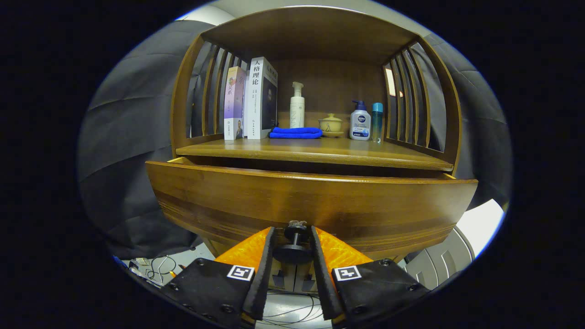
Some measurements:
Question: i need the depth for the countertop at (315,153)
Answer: 19.4 centimeters

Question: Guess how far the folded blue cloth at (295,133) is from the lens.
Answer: 37.3 centimeters

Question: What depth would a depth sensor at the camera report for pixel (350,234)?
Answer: 13.2 centimeters

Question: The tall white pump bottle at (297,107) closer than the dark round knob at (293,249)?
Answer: No

